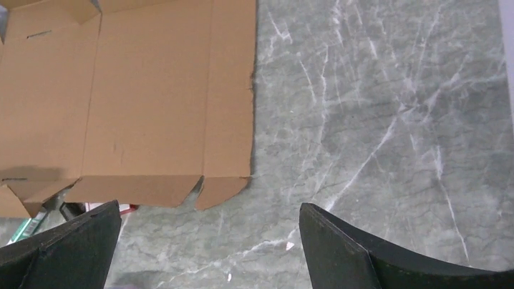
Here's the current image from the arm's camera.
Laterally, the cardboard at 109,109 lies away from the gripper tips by 15.7 cm left.
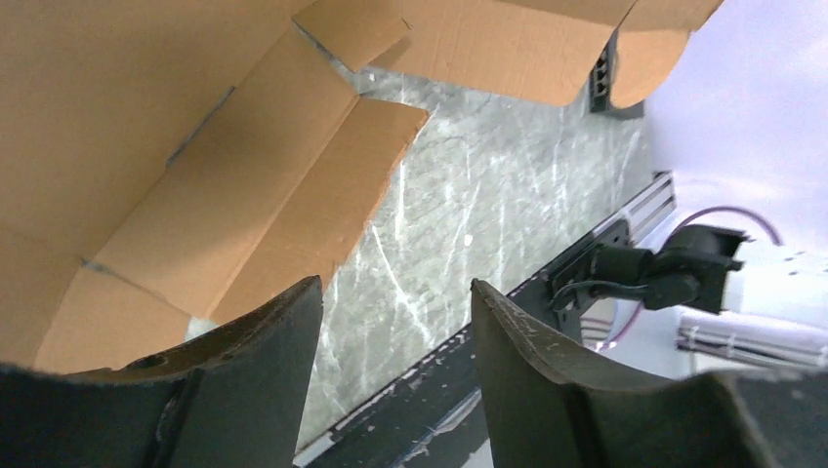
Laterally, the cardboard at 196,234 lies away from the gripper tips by 11.6 cm left.
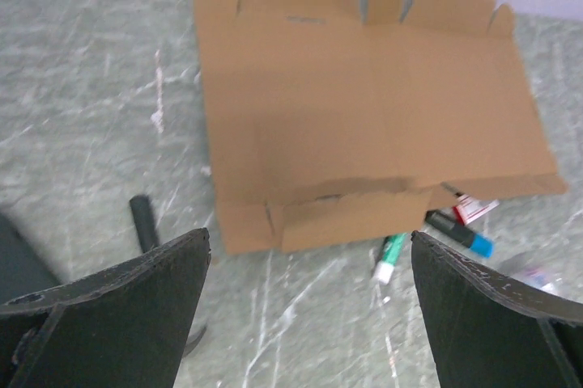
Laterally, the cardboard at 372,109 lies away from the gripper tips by 7.2 cm right.
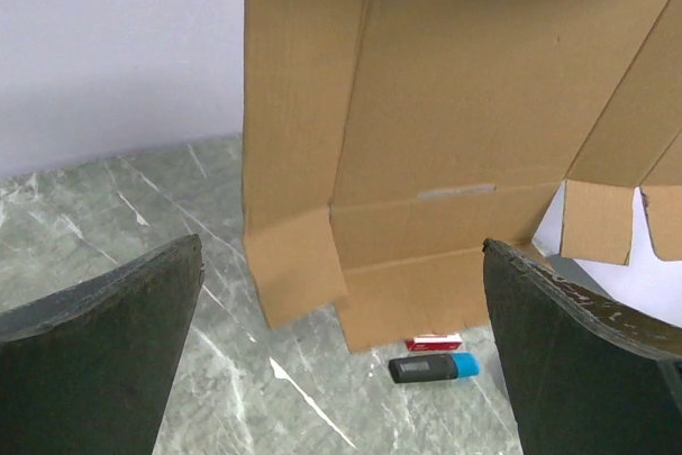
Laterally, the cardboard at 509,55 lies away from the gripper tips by 8.5 cm right.
